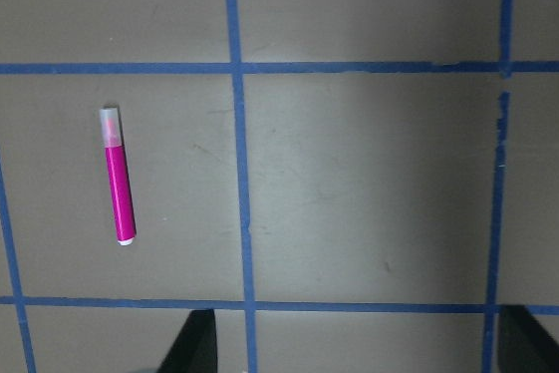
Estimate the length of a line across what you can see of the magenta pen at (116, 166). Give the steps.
Physical size ≈ 13.5 cm
Edges: (108, 108), (128, 244)
Apparent size = √((128 − 108)² + (244 − 108)²) = 137 px
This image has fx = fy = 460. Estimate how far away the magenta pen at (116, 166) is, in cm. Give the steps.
Depth = focal length × physical size / apparent size = 460 × 13.5 / 137 = 45.3 cm
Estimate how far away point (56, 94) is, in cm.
43.7
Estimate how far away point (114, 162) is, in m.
0.440
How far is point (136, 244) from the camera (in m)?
0.468
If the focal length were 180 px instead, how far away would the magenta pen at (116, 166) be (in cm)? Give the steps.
Depth = focal length × physical size / apparent size = 180 × 13.5 / 137 = 17.7 cm
